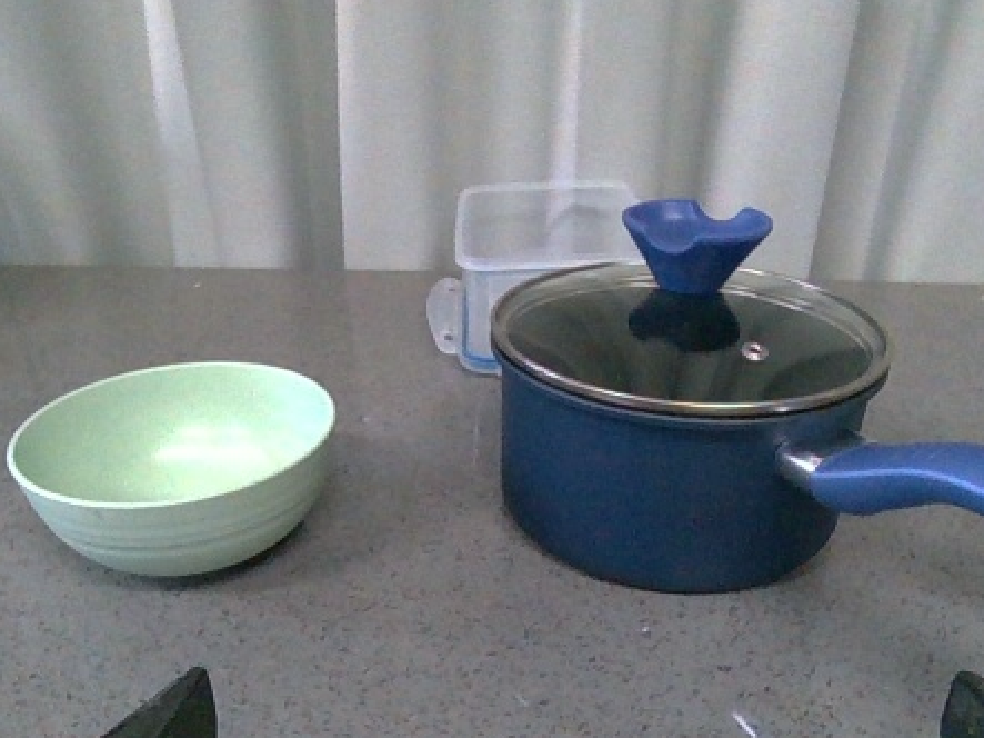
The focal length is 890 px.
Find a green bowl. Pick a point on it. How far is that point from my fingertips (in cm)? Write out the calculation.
Where the fingertips would meet: at (559, 694), depth ≈ 10.0 cm
Green bowl: at (169, 472), depth ≈ 43.2 cm
Forward = object depth - fingertip depth = 43.2 - 10.0 = 33.2 cm
Right of the fingertips ≈ -16.4 cm
Down from the fingertips ≈ -3.4 cm
Straight-line distance = sqrt(forward^2 + right^2 + down^2) = sqrt(33.2^2 + (-16.4)^2 + (-3.4)^2) = 37.2 cm
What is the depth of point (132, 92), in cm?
70.3
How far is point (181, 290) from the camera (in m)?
0.714
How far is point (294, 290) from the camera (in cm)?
71.2
